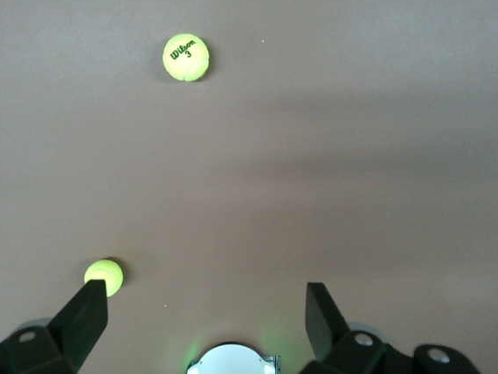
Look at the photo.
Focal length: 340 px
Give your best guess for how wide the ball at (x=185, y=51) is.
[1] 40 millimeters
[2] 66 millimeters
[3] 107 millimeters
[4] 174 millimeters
2
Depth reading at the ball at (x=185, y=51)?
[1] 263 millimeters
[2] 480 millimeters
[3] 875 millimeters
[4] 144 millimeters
2
